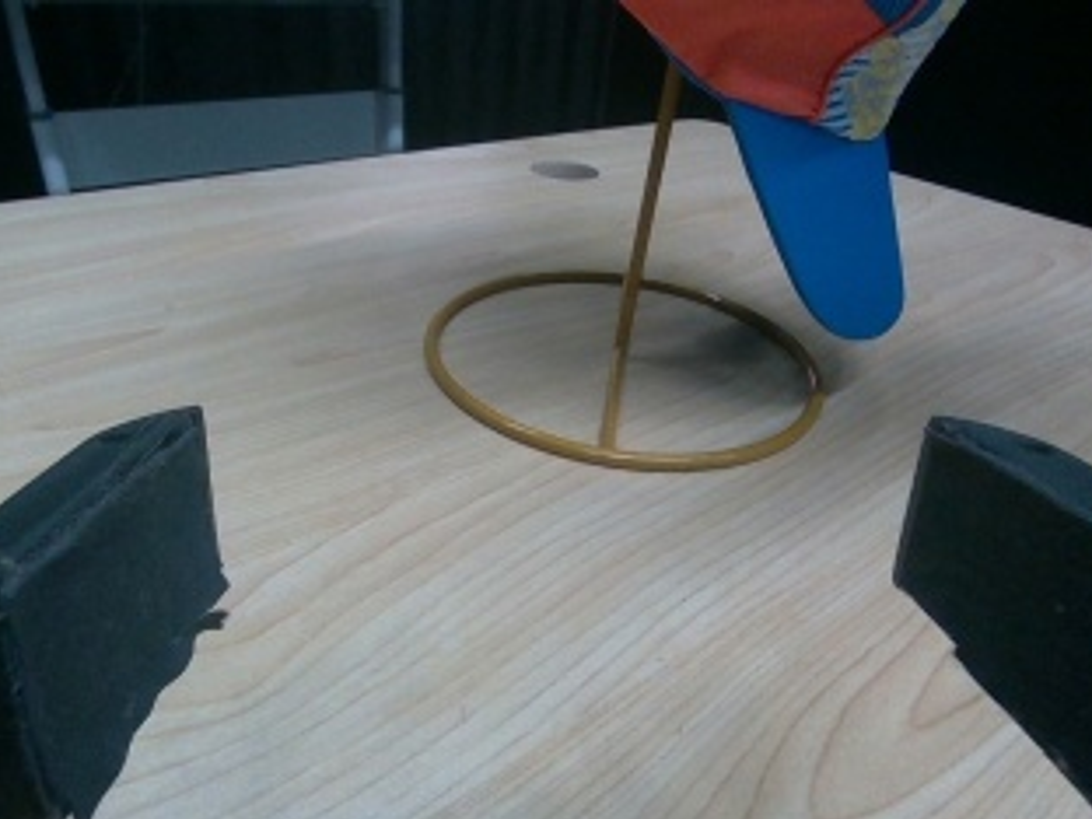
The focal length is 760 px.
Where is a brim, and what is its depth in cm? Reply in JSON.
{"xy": [817, 173], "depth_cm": 24.0}
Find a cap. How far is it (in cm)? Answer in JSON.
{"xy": [803, 61], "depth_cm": 21.8}
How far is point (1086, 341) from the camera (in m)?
0.36
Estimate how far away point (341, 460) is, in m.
0.25
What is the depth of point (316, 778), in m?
0.16
